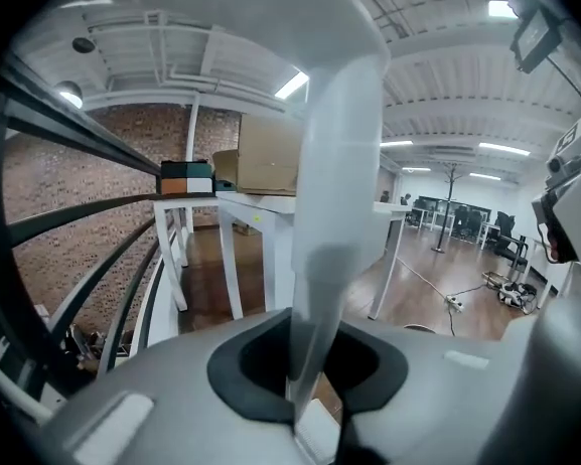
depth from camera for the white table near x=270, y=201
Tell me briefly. Around 25 cm.
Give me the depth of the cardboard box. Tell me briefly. I'd say 24 cm.
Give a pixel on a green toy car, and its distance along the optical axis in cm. The camera can't see the green toy car from here.
